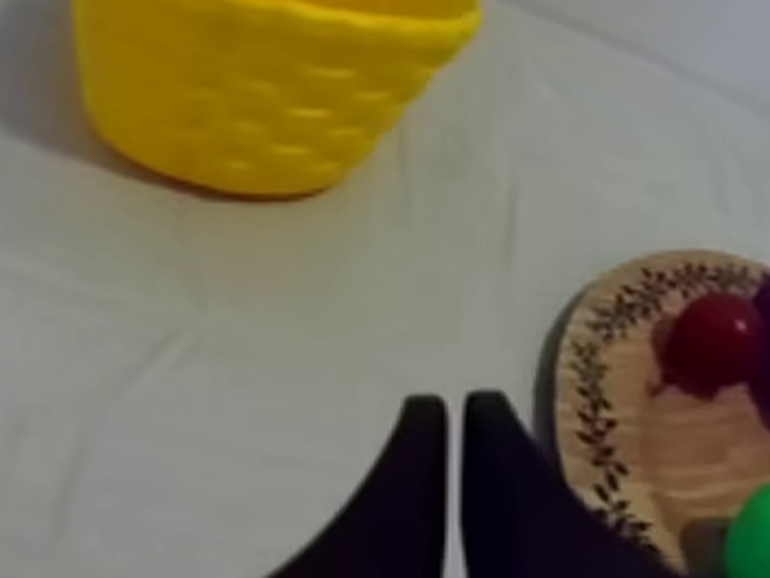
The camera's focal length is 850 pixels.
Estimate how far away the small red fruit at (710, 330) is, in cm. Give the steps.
Actual size ~ 5.2 cm
Edges: (710, 294), (710, 392)
Size in the image = 392 - 294 = 98 px
Depth = focal length * actual size / size in the image = 850 * 5.2 / 98 = 45.1 cm
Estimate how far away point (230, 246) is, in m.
0.399
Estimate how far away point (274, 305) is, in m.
0.382
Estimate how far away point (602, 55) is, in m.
0.731
